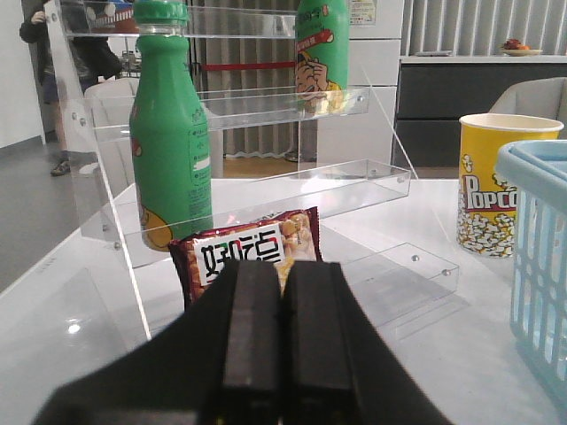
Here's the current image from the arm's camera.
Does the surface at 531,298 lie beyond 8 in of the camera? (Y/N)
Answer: Y.
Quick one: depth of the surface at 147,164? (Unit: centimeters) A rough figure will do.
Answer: 36 cm.
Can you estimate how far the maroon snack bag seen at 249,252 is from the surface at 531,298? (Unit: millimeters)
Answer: 242 mm.
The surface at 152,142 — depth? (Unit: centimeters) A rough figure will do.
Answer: 35 cm.
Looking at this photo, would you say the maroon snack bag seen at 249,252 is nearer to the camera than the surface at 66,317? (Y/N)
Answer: Y.
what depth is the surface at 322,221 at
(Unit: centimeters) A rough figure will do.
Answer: 72 cm.
